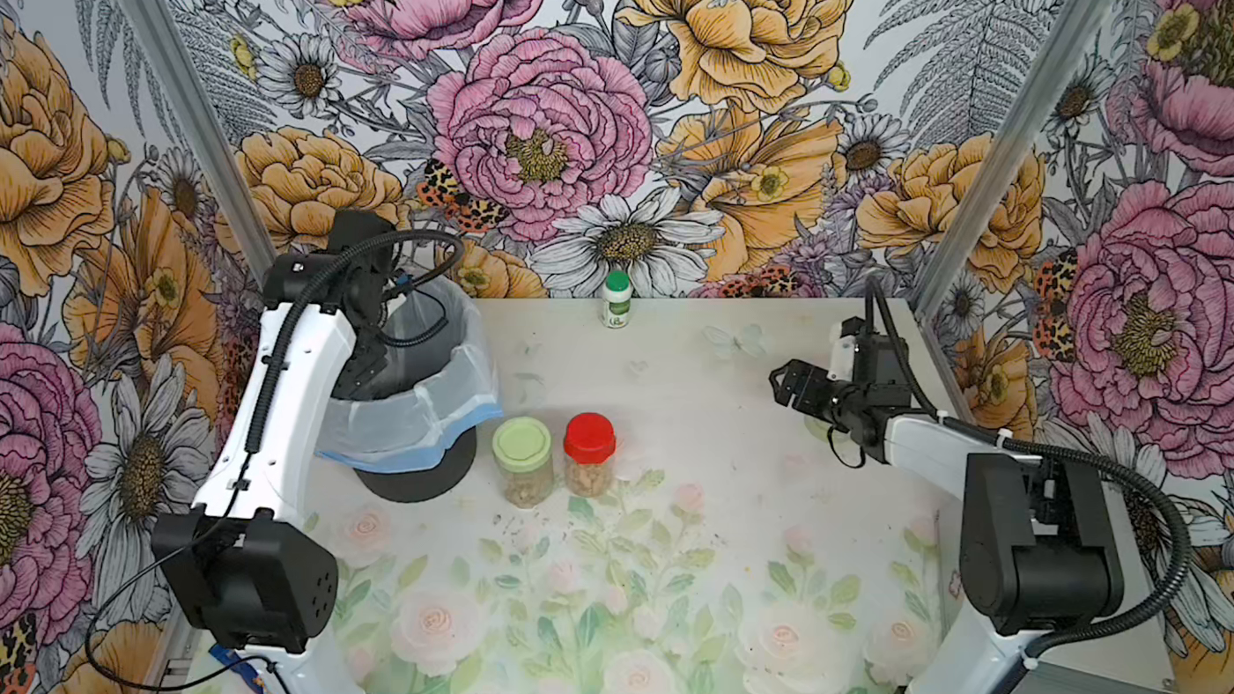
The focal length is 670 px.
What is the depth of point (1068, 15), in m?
0.869
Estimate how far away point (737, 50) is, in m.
0.922
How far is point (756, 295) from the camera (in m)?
1.280
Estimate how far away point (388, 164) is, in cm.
105.0
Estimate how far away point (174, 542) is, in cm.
44.8
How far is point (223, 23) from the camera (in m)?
0.890
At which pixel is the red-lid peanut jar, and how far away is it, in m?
(589, 437), 0.928 m
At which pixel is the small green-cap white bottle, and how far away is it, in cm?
(617, 287), 113.3 cm
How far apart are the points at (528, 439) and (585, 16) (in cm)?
56.8
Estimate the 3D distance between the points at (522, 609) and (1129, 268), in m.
0.868
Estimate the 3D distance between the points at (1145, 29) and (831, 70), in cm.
35.1
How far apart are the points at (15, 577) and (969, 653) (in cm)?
90.5
